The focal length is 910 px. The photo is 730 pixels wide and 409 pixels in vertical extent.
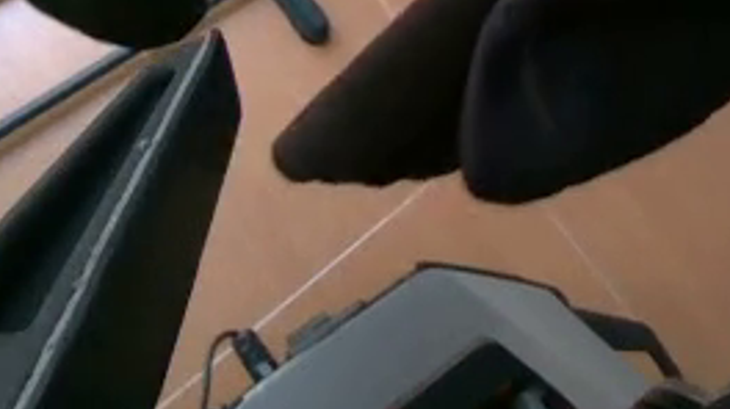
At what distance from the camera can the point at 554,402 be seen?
106.8 cm

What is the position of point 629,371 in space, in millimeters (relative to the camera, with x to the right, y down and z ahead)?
(303, 191, 1026)

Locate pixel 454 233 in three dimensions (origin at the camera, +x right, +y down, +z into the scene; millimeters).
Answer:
(130, 39, 1284)

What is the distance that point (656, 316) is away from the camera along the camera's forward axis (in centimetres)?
130.5

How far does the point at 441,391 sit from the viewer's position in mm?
982

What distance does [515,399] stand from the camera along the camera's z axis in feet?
3.503

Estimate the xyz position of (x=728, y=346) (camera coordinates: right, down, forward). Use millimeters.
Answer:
(544, 215, 1315)

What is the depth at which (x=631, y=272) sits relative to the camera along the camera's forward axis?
131.3 centimetres

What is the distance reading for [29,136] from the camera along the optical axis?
1.203 m

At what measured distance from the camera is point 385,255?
4.137ft

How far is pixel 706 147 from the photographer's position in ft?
4.502

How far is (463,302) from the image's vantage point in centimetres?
100.0
